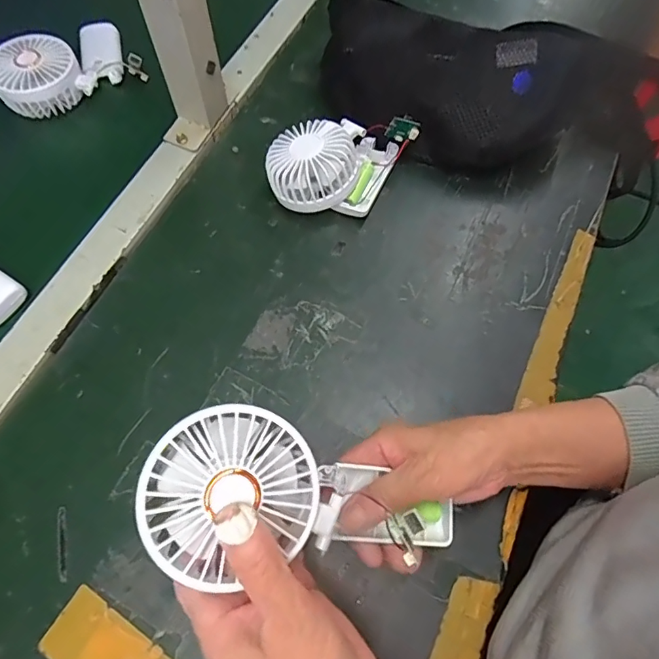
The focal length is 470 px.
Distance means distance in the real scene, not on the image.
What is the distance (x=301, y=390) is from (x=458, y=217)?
0.771 feet

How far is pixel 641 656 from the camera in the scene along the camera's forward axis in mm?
214

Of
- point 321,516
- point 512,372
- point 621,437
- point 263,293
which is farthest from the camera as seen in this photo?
point 263,293

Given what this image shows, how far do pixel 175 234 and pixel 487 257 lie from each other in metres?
0.30

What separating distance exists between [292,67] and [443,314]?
0.34 m

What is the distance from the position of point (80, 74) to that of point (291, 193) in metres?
0.28

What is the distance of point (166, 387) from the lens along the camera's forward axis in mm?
394

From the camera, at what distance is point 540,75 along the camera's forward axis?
1.487 ft

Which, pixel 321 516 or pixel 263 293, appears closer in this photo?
pixel 321 516

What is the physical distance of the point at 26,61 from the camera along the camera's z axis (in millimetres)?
482

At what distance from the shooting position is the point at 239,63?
54.0cm

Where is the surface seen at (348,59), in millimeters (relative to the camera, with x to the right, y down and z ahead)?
(20, -284, 491)

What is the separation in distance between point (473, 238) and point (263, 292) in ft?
0.68

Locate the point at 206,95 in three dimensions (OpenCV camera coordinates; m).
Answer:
(-0.122, -0.231, 0.461)

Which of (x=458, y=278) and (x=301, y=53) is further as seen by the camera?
(x=301, y=53)

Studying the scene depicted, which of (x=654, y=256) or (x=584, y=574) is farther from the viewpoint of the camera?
(x=654, y=256)

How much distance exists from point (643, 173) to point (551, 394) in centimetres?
30.7

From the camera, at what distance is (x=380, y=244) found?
1.467ft

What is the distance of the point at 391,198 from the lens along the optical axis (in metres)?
0.47

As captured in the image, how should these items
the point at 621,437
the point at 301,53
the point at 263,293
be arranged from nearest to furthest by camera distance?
the point at 621,437 → the point at 263,293 → the point at 301,53

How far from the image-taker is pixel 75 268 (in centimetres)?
42.4

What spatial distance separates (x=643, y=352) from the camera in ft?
3.89

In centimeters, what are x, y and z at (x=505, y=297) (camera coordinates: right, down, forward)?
(15.9, -2.9, 42.3)
